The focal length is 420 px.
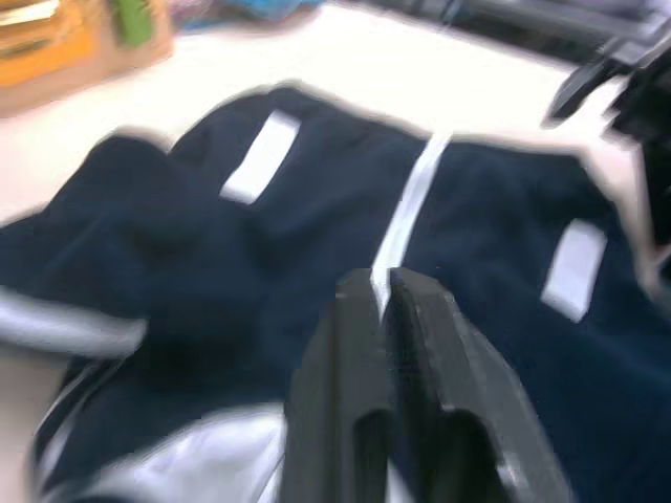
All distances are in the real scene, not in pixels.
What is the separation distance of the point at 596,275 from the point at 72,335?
11.57 inches

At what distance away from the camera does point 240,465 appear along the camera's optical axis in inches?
5.88

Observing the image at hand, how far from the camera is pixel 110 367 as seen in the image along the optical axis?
0.18 m

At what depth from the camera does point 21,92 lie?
0.33 metres

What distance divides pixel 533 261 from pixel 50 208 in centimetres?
27.4

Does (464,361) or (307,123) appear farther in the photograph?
(307,123)

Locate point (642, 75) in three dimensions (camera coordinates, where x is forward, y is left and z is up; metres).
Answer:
(0.255, -0.191, 0.111)

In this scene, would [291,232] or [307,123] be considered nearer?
[291,232]

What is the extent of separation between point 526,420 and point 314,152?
276 mm

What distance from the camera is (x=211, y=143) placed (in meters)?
0.29

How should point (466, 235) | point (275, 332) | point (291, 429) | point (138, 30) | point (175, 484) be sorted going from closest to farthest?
1. point (291, 429)
2. point (175, 484)
3. point (275, 332)
4. point (466, 235)
5. point (138, 30)

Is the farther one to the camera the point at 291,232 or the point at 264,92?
the point at 264,92

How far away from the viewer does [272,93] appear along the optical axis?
1.188 feet

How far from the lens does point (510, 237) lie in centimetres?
27.7

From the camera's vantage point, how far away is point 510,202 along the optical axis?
0.29m

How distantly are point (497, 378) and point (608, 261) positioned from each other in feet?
0.88

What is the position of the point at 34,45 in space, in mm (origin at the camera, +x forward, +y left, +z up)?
(323, 238, 164)

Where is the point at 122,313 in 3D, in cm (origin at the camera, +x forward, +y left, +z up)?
(16.7, 8.7, -2.5)

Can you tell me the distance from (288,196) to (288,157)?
45 mm

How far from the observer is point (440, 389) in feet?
0.20

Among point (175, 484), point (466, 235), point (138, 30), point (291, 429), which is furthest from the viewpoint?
point (138, 30)

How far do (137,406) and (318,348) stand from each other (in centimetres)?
13.0

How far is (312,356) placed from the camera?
0.07 metres
